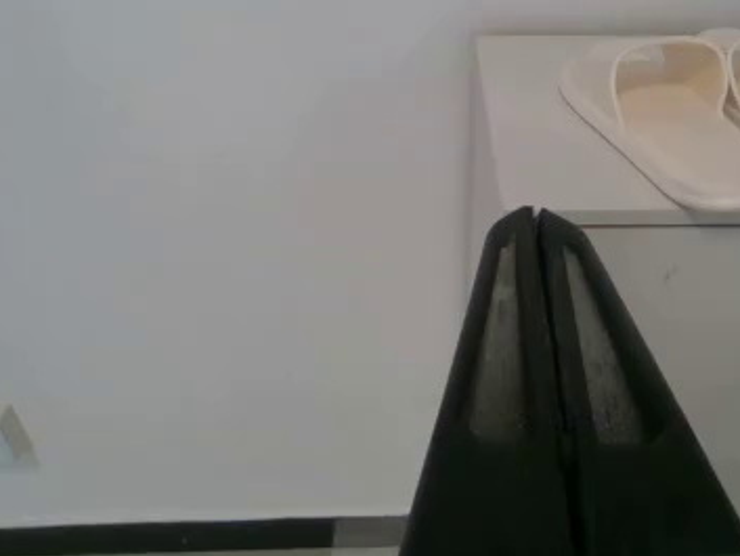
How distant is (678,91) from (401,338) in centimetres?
38.6

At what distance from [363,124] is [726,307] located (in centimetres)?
32.2

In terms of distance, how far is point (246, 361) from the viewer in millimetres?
700

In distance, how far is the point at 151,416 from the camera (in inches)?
29.68

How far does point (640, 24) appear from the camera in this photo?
0.490 meters

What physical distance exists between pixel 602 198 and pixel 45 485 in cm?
75.4

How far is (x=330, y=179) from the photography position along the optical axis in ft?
1.893

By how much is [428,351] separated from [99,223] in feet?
1.039

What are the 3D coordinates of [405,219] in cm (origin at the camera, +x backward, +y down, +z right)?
(-59.3, -5.1, 3.2)

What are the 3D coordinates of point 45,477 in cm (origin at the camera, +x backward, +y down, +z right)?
(-81.6, 22.1, -35.6)

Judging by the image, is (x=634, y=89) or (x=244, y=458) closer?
(x=634, y=89)

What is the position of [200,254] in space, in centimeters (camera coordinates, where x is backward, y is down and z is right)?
(-62.8, -2.1, -14.7)

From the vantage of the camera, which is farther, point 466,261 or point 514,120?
point 466,261

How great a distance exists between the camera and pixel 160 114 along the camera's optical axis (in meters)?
0.554

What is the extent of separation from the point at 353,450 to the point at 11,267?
1.248 feet

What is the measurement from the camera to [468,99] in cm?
52.6

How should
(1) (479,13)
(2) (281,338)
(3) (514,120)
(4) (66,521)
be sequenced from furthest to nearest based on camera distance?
(4) (66,521) > (2) (281,338) > (1) (479,13) > (3) (514,120)

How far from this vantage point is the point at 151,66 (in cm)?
53.1

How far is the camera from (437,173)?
1.853ft

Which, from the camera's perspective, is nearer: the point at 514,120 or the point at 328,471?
the point at 514,120

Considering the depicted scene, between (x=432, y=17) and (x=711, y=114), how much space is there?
23.8cm

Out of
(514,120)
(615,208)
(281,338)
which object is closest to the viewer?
(615,208)

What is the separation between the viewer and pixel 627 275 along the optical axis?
0.312 meters
